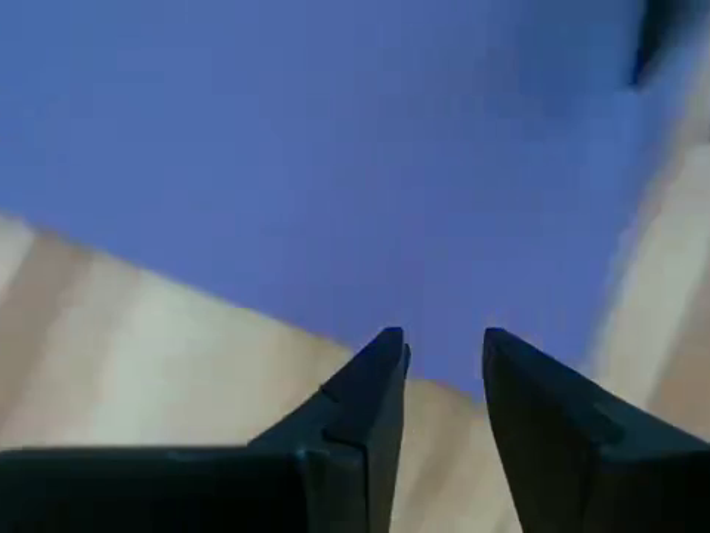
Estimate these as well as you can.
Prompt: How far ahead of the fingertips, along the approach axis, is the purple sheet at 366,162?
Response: Approx. 0.11 m.

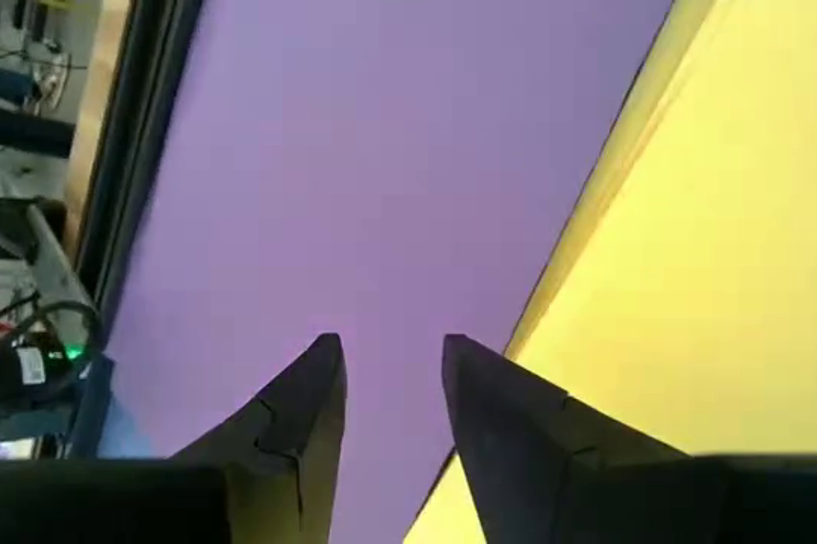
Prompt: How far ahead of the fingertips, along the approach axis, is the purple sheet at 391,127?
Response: Approx. 0.09 m.

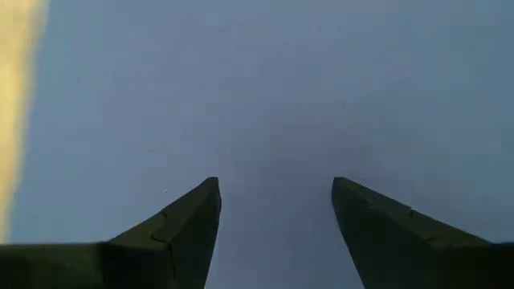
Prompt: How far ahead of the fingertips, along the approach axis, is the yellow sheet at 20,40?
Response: Approx. 0.09 m.

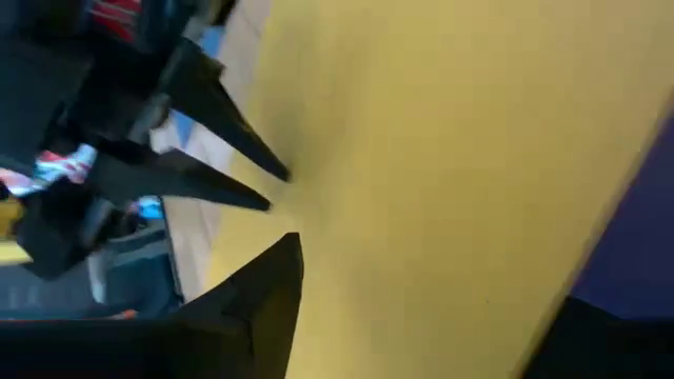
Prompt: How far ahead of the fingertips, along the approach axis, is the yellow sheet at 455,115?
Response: Approx. 0.02 m.

